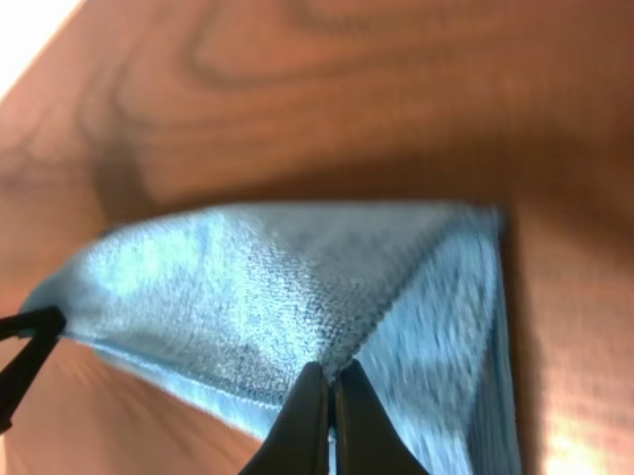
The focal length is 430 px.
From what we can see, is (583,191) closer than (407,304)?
Yes

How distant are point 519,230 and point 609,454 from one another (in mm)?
65

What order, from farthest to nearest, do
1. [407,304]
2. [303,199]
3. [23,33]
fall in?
1. [23,33]
2. [303,199]
3. [407,304]

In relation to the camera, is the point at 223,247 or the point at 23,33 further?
the point at 23,33

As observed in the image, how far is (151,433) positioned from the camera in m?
0.321

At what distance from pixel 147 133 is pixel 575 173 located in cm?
26.3

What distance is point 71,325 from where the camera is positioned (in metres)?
0.287

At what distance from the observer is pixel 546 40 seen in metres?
0.117

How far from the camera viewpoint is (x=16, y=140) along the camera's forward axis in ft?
1.850

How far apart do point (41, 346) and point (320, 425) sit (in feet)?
0.913

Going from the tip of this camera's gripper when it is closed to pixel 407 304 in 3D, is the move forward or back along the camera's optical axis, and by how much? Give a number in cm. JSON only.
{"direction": "forward", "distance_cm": 5.6}

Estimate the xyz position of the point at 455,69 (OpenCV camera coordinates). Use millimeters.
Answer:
(45, -54, 136)

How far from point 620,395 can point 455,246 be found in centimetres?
5.9

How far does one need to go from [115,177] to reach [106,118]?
0.050 m

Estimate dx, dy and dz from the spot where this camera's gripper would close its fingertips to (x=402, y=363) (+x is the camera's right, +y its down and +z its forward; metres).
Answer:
(0.029, 0.010, 0.057)

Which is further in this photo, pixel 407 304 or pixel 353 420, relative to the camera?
pixel 407 304

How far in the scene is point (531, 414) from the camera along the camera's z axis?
127 millimetres

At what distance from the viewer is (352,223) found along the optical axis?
16.2 cm

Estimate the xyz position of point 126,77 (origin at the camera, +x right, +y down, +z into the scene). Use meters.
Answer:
(-0.138, -0.116, 0.311)

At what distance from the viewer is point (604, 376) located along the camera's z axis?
11.3 cm

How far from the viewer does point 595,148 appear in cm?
11.1

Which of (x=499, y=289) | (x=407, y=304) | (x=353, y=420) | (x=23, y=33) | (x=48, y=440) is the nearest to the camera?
(x=353, y=420)

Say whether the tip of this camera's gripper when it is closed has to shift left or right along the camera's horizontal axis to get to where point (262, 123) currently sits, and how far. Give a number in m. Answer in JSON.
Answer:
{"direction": "left", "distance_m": 0.028}

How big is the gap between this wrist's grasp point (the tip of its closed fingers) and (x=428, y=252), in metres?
0.064

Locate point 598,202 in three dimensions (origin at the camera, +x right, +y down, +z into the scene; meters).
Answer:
(0.075, -0.009, 0.111)

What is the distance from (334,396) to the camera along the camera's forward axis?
0.261 ft

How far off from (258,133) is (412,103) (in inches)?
3.42
